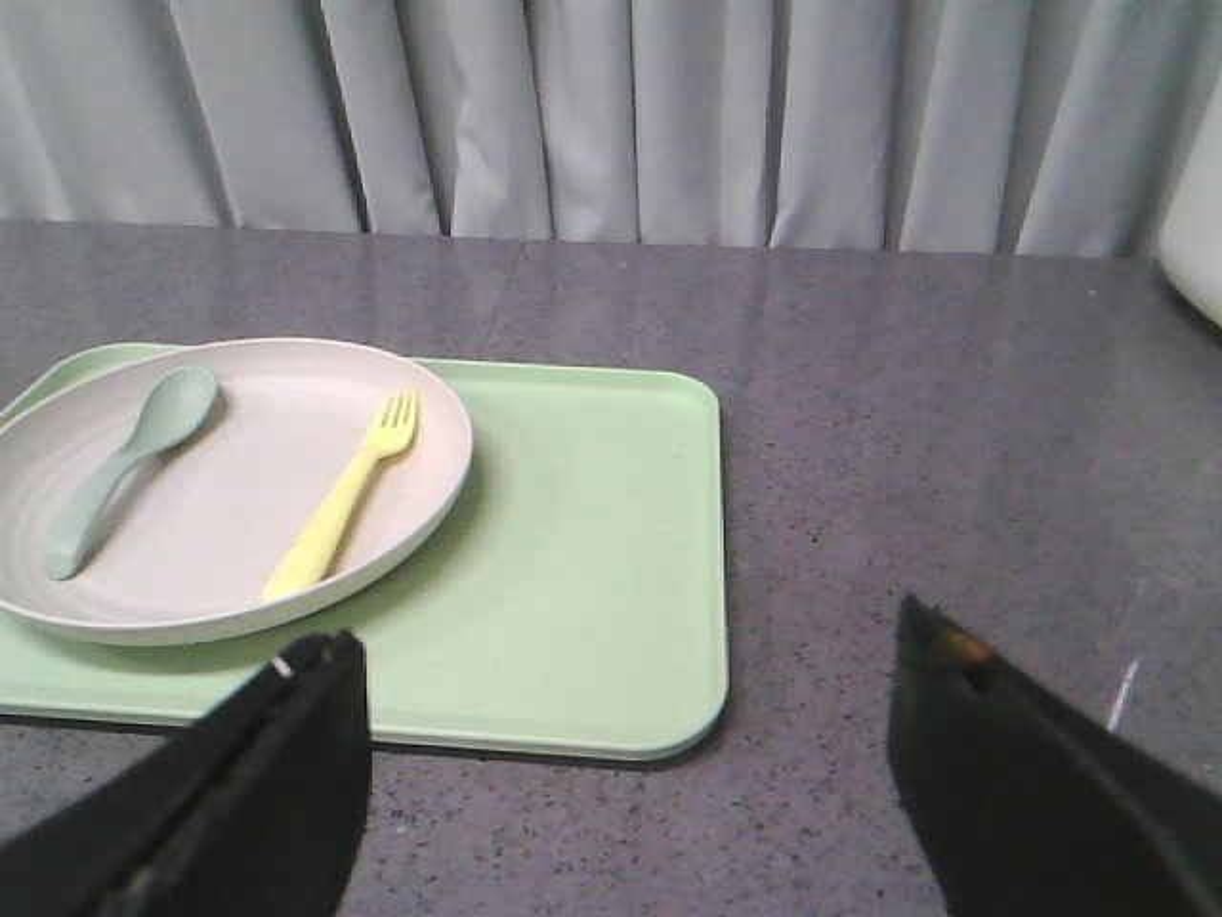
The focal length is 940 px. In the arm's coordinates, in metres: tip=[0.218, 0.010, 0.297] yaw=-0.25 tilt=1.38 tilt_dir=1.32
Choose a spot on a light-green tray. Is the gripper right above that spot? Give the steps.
Light-green tray: pixel (554, 625)
Going straight down, the gripper lands: below the picture
Gap right in the picture: about -0.029 m
Gap up in the picture: about 0.205 m
Picture right, in the arm's axes = (cos(yaw), sin(yaw)) = (cos(-0.25), sin(-0.25)) = (0.969, -0.247)
Picture up, in the arm's axes = (-sin(yaw), cos(yaw)) = (0.247, 0.969)
Move = gap right * picture right + gap up * picture up = -0.029 * (0.969, -0.247) + 0.205 * (0.247, 0.969) = (0.023, 0.206) m
Target = tip + move = (0.218, 0.010) + (0.023, 0.206) = (0.241, 0.216) m
Distance to move = sqrt(0.023^2 + 0.206^2) = 0.207 m
Lined up (within 0.02 m)? 0.207 >= 0.02, so no
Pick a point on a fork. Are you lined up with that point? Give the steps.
Fork: pixel (308, 562)
Going straight down, the gripper lands: below the picture
Gap right in the picture: about -0.133 m
Gap up in the picture: about 0.231 m
Picture right, in the arm's axes = (cos(yaw), sin(yaw)) = (cos(-0.25), sin(-0.25)) = (0.969, -0.247)
Picture up, in the arm's axes = (-sin(yaw), cos(yaw)) = (0.247, 0.969)
Move = gap right * picture right + gap up * picture up = -0.133 * (0.969, -0.247) + 0.231 * (0.247, 0.969) = (-0.072, 0.257) m
Target = tip + move = (0.218, 0.010) + (-0.072, 0.257) = (0.146, 0.267) m
Distance to move = sqrt((-0.072)^2 + 0.257^2) = 0.267 m
Lined up (within 0.02 m)? 0.267 >= 0.02, so no
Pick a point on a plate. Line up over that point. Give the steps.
Plate: pixel (210, 514)
Going straight down, the gripper lands: below the picture
Gap right in the picture: about -0.193 m
Gap up in the picture: about 0.278 m
Picture right, in the arm's axes = (cos(yaw), sin(yaw)) = (cos(-0.25), sin(-0.25)) = (0.969, -0.247)
Picture up, in the arm's axes = (-sin(yaw), cos(yaw)) = (0.247, 0.969)
Move = gap right * picture right + gap up * picture up = -0.193 * (0.969, -0.247) + 0.278 * (0.247, 0.969) = (-0.118, 0.317) m
Target = tip + move = (0.218, 0.010) + (-0.118, 0.317) = (0.100, 0.327) m
Distance to move = sqrt((-0.118)^2 + 0.317^2) = 0.338 m
Already lined up (within 0.02 m)? 0.338 >= 0.02, so no
